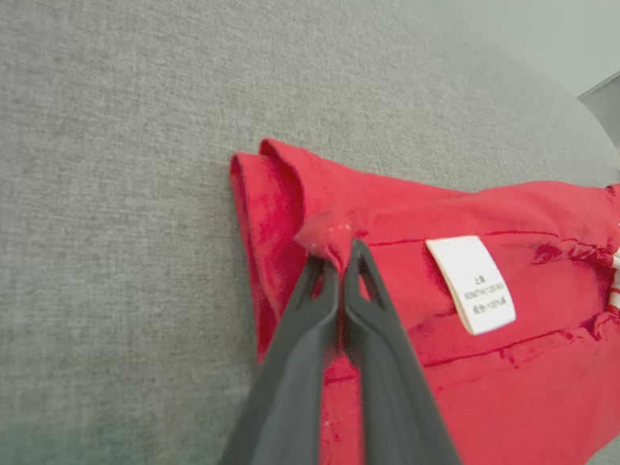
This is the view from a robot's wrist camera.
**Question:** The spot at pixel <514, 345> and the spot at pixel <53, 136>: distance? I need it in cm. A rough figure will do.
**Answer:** 21 cm.

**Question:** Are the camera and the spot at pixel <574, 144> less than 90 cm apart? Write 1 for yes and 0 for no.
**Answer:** 1

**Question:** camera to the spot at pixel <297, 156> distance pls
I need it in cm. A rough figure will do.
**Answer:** 14 cm.

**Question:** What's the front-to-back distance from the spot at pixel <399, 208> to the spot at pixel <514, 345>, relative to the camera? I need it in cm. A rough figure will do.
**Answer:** 3 cm.

